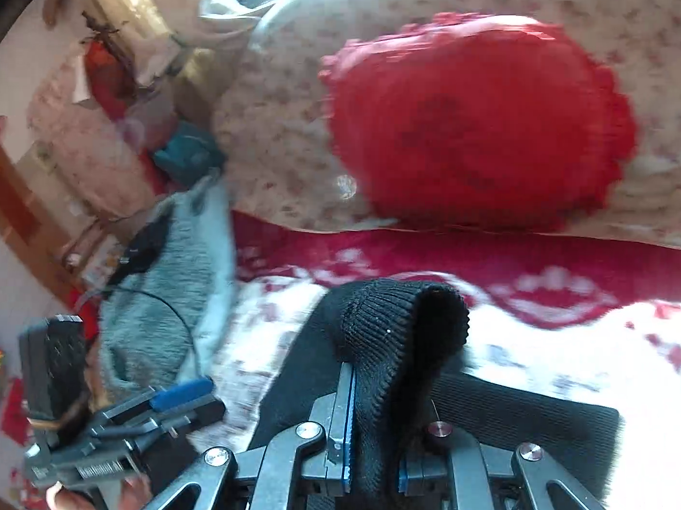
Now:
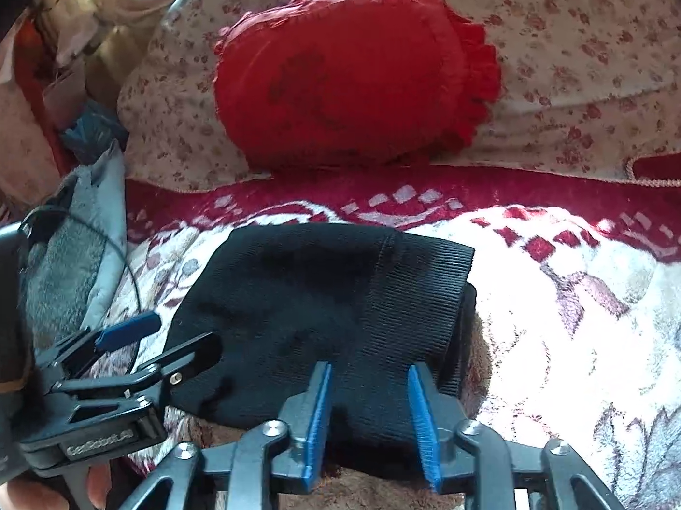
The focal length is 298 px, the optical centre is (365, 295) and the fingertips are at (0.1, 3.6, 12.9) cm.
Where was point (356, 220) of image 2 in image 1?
[505, 307]
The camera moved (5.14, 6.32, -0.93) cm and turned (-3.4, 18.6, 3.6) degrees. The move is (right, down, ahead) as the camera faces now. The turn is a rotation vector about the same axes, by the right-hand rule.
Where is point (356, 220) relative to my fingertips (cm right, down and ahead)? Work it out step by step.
Match in image 1: (505, 307)
Lens distortion: small
Without the rotation = (505, 307) rotated by (3.4, -18.6, -3.6) degrees = (399, 284)
Disparity in y = 284 - 220 = 64 px
Pixels from centre = 284 - 295 = -11 px
Depth = (focal length · move down - pixels from centre · move ahead) / disparity = (298 · 6.32 - (-11) · (-0.93)) / 64 = (1883.36 - 10.23) / 64 = 1873.13 / 64 = 29.3 cm
Right of the camera ≈ -0.9 cm
Down from the camera ≈ -7.6 cm
From the fingertips = (right, down, depth) - fingertips = (-0.9, -7.6, 29.3) - (0.1, 3.6, 12.9) = (-1.0, -11.2, 16.4) cm
Between the fingers? no
